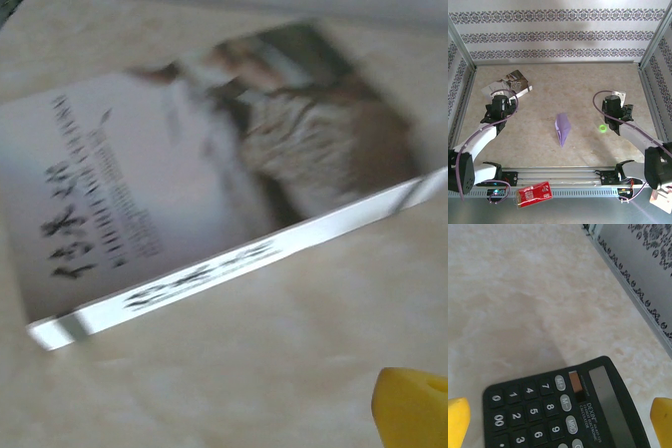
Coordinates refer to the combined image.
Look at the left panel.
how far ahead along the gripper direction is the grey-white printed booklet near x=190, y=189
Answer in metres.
0.157

